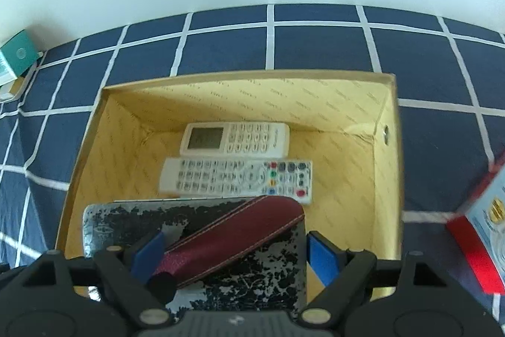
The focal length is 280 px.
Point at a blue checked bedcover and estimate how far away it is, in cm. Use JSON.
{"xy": [312, 36], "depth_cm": 37.4}
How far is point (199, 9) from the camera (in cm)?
45.7
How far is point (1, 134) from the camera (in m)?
0.525
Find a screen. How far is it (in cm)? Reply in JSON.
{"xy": [206, 138], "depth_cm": 33.0}
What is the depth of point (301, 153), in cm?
31.3
